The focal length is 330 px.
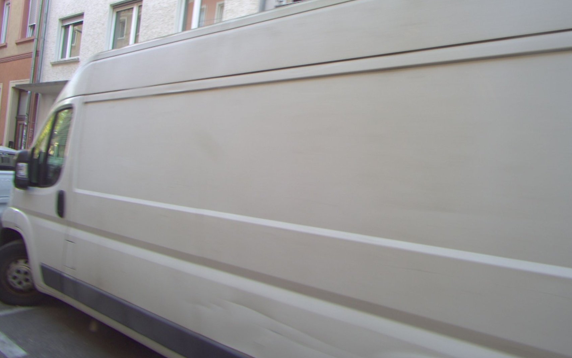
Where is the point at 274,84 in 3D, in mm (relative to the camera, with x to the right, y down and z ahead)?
(-53, -419, 1537)

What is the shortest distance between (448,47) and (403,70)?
145 mm

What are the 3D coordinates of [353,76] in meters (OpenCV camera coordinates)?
(0.26, -0.38, 1.28)

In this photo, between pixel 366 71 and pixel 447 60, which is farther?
pixel 447 60

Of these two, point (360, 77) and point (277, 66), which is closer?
point (360, 77)

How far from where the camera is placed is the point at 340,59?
4.11 feet

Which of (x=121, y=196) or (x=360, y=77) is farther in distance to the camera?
(x=121, y=196)

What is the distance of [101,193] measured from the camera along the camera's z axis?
2407mm

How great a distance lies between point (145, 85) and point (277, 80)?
1.15 metres

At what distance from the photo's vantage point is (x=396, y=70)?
1141mm

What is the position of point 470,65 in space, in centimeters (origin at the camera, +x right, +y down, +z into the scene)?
(59, -35, 107)

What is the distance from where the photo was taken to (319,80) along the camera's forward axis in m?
1.31

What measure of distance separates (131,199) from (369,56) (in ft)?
5.75

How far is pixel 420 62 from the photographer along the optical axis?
1.13 meters

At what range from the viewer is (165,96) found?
2144mm

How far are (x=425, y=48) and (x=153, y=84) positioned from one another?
174cm

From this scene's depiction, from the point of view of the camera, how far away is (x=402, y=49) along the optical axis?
1120 mm

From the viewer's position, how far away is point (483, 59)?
1.02 meters

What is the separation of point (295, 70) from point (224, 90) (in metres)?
0.43

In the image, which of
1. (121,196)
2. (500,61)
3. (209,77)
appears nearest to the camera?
(500,61)

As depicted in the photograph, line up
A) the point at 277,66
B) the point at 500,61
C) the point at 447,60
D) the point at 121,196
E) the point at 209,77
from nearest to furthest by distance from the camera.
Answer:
the point at 500,61 → the point at 447,60 → the point at 277,66 → the point at 209,77 → the point at 121,196

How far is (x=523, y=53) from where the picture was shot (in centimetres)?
116

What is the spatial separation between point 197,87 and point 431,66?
4.21 ft
